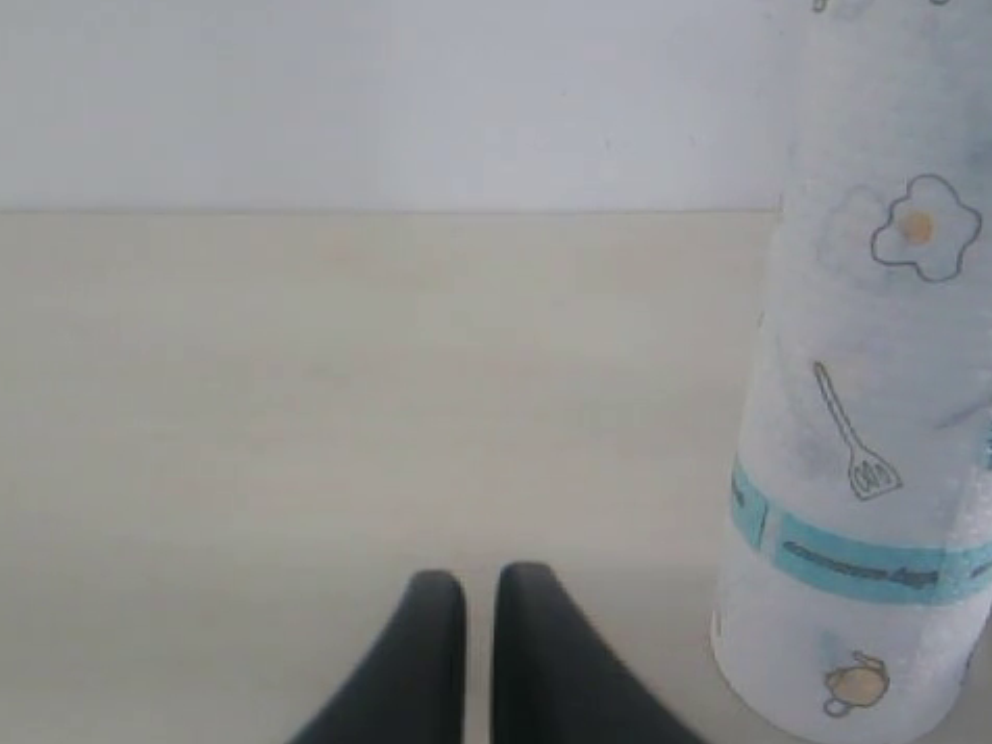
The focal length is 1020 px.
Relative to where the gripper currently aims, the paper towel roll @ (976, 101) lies 103 millimetres right and 57 millimetres up.
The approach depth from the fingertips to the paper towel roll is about 127 millimetres.
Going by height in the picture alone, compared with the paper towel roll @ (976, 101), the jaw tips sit lower.
